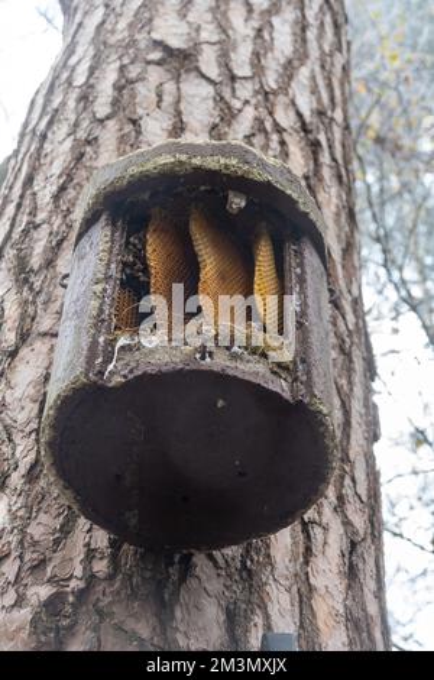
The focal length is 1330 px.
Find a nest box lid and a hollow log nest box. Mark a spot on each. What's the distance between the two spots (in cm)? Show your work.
Nest box lid: pixel (201, 172), depth ≈ 95.3 cm
Hollow log nest box: pixel (187, 395), depth ≈ 89.2 cm
Difference across the image ≈ 15.7 cm
Depth difference = 95.3 − 89.2 = 6.1 cm
Distance = √(difference across the image² + depth difference²) = √(15.7² + 6.1²) = 16.8 cm
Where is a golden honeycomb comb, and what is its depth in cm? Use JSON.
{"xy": [217, 262], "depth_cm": 98.8}
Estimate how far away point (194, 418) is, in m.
0.906
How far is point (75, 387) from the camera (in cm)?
89.2
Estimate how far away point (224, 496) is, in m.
0.949
